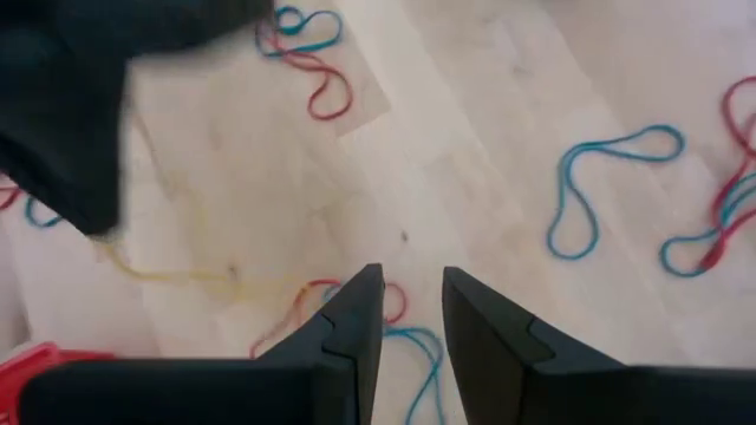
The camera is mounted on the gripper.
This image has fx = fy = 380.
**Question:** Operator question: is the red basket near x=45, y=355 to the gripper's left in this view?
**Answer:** Yes.

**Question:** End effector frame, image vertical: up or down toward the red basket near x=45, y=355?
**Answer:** Down.

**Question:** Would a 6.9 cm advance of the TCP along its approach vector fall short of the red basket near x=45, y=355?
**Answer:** Yes.

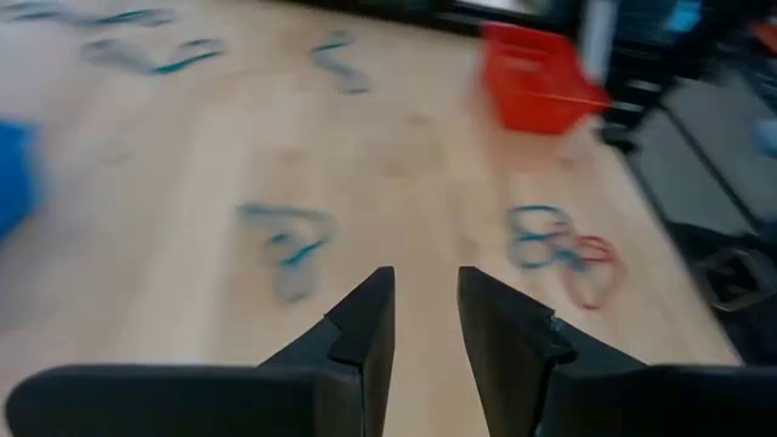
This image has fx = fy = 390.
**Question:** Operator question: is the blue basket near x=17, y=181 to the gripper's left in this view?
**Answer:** Yes.

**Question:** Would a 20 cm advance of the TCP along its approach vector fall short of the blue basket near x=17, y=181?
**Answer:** No.

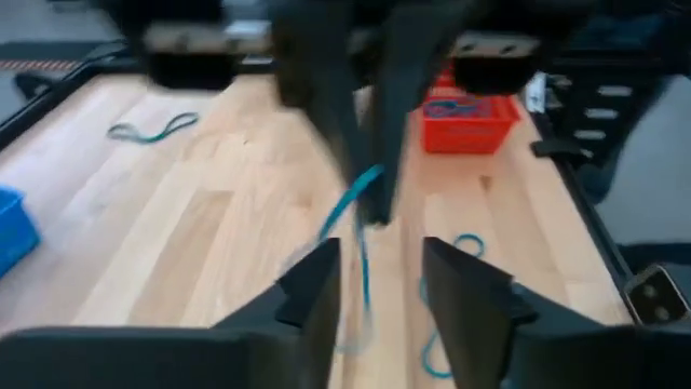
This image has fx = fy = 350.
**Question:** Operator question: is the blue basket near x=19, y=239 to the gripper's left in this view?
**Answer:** Yes.

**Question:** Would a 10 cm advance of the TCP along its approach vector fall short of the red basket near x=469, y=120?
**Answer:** Yes.

